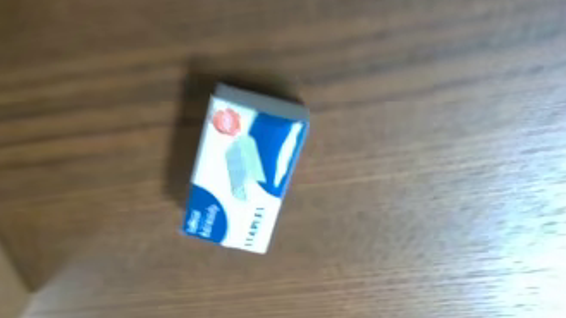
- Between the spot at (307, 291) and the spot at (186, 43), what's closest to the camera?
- The closer one is the spot at (186, 43).
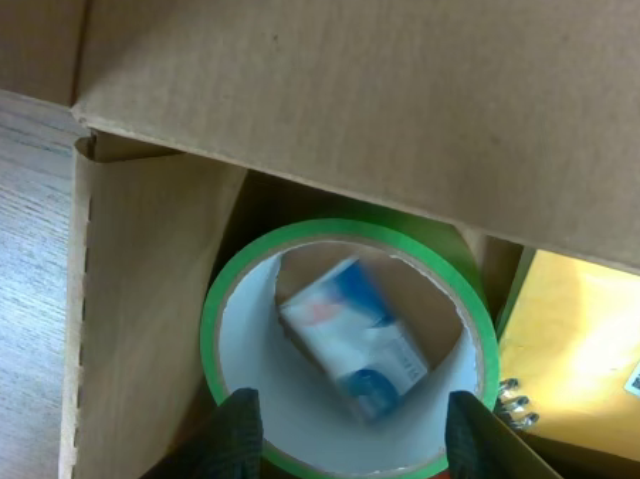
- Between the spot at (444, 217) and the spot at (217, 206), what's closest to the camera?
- The closer one is the spot at (444, 217).
